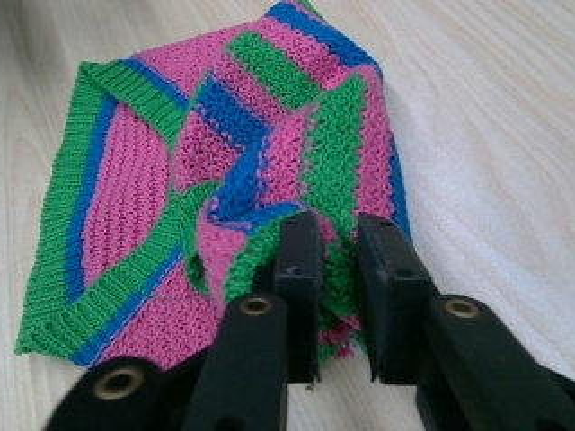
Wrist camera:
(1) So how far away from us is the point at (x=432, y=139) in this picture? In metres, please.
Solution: 0.162m
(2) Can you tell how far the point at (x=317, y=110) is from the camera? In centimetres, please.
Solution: 12.0cm
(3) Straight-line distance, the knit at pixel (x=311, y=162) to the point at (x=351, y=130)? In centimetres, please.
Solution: 1.8cm
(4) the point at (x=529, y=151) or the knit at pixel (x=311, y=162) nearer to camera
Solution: the knit at pixel (x=311, y=162)
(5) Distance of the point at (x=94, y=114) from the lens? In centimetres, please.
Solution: 20.0cm
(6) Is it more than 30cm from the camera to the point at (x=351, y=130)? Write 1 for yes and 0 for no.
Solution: 0
